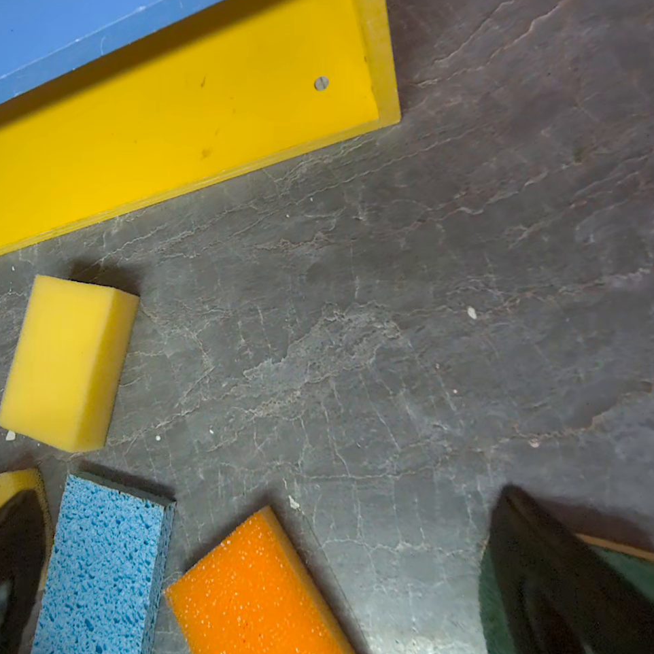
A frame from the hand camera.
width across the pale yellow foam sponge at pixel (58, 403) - 74 mm
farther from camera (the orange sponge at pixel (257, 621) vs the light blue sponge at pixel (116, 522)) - the light blue sponge
